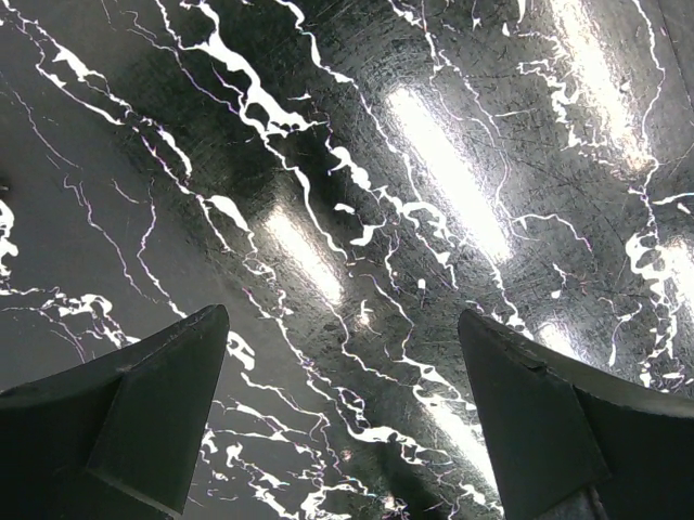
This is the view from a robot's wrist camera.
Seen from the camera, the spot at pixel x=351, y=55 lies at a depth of 21 centimeters.
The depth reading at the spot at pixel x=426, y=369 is 29 centimeters.
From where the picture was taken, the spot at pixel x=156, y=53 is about 20 centimeters away.
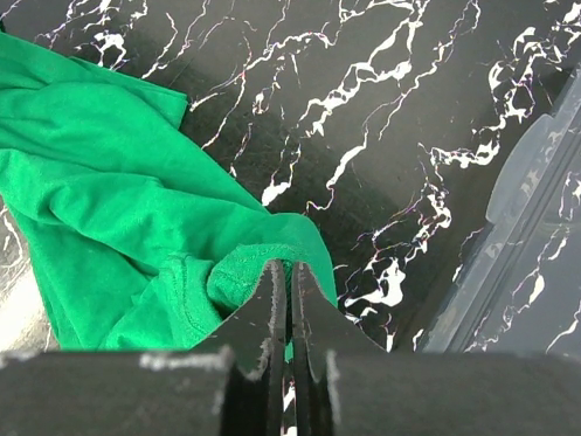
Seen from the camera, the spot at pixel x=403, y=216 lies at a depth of 39 centimeters.
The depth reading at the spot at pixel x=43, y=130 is 36 centimeters.
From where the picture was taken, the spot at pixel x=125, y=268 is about 35 centimeters away.
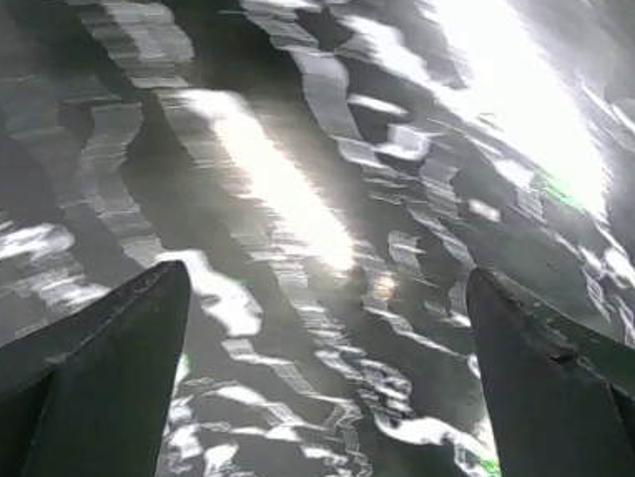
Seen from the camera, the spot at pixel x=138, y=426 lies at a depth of 12 centimeters.
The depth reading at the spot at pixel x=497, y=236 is 29 centimeters.
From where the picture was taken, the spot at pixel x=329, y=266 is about 30 centimeters away.
